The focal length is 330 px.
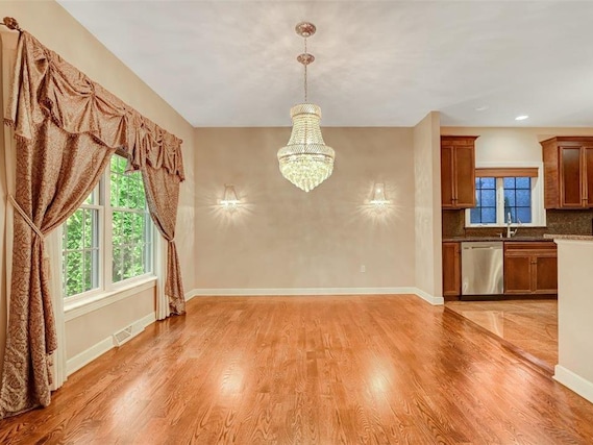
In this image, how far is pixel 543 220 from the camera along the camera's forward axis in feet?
18.6

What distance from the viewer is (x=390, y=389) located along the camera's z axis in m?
2.36

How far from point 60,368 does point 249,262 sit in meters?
3.43

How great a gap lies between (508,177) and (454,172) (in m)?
1.23

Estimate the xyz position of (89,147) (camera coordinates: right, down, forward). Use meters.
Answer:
(-1.67, -0.61, 2.72)

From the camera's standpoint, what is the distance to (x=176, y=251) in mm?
4608

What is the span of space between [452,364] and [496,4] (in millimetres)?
2961

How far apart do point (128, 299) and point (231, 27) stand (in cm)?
295

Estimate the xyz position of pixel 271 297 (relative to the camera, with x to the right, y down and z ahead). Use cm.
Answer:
(-42, 126, 557)

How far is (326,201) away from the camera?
5732 millimetres

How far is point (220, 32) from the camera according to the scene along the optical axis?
2.97 m

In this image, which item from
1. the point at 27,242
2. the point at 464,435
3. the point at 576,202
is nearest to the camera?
the point at 464,435

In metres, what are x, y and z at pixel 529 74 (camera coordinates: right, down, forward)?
(2.72, -1.72, 3.75)

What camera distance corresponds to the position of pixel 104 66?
3218mm

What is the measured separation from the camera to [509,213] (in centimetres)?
574

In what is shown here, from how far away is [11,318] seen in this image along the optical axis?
7.00 feet

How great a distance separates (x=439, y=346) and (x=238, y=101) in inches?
153

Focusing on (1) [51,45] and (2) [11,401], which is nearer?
(2) [11,401]

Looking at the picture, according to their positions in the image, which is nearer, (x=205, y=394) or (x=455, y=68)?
(x=205, y=394)

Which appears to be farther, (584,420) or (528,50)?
(528,50)

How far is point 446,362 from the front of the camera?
2.83m

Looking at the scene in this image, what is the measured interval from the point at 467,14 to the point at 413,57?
0.71m

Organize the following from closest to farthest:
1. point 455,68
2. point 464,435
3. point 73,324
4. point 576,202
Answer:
point 464,435, point 73,324, point 455,68, point 576,202
